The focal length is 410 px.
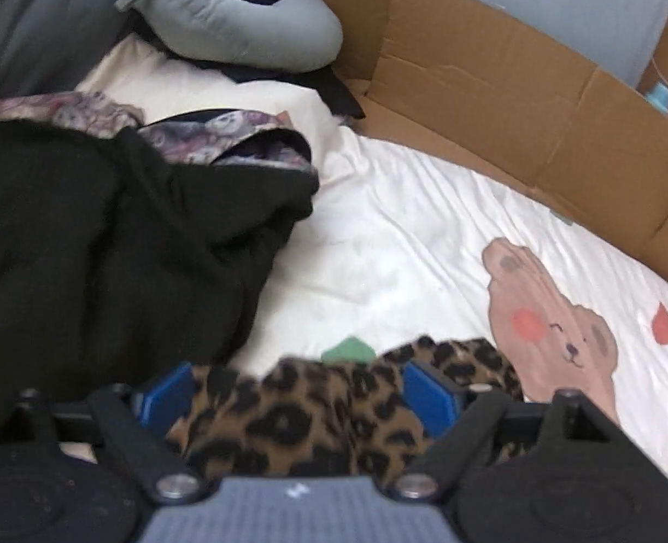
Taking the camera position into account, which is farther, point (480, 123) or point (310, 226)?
point (480, 123)

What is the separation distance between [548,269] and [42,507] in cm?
46.3

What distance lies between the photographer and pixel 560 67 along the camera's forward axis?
1.342ft

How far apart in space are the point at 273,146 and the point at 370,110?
0.288m

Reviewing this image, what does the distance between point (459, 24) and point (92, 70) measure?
0.444 metres

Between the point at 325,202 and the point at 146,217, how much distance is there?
188mm

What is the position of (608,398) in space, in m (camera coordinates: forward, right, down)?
(0.325, 0.278, 0.127)

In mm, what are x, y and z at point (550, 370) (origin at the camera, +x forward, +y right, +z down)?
(329, 201, 91)

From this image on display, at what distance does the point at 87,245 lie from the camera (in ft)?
0.664

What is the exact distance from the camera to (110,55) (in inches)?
13.31

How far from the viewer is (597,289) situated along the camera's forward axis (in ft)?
1.357

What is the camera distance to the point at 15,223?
17.9cm

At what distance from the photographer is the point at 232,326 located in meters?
0.247

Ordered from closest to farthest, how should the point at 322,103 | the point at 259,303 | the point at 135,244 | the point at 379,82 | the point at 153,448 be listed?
the point at 153,448 < the point at 135,244 < the point at 259,303 < the point at 322,103 < the point at 379,82

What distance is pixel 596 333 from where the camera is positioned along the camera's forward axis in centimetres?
37.0

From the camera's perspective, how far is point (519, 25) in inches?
15.84

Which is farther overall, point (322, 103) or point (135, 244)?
point (322, 103)

